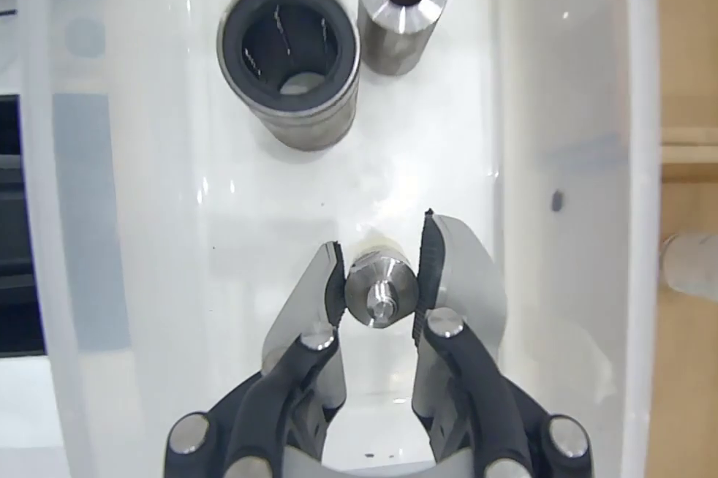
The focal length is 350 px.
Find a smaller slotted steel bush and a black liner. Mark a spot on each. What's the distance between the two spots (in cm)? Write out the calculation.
Smaller slotted steel bush: pixel (400, 17), depth ≈ 14.6 cm
Black liner: pixel (291, 78), depth ≈ 18.9 cm
Difference across the image ≈ 5.9 cm
Depth difference = 18.9 - 14.6 = 4.3 cm
Distance = sqrt(difference across the image^2 + depth difference^2) = sqrt(5.9^2 + 4.3^2) = 7.3 cm
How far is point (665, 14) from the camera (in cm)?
20.7
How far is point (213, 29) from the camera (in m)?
0.182
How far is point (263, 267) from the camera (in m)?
0.199
